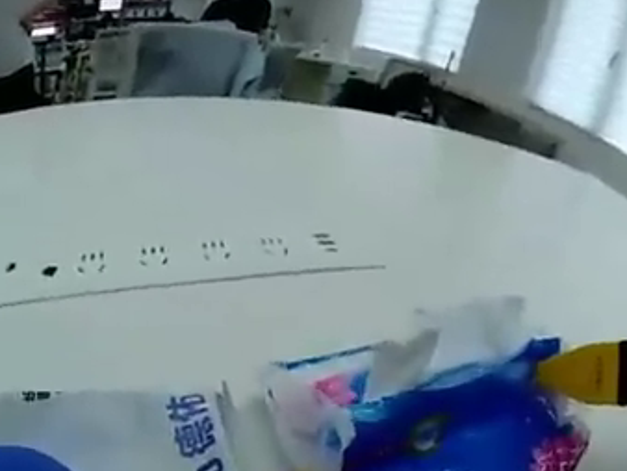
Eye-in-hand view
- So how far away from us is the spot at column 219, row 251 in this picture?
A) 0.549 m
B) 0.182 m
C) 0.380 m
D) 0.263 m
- D) 0.263 m
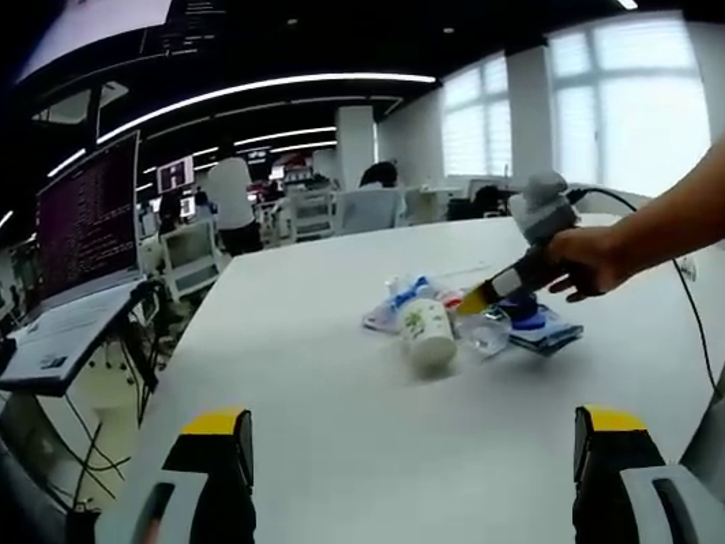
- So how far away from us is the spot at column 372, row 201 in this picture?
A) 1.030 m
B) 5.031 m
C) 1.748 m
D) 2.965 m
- C) 1.748 m
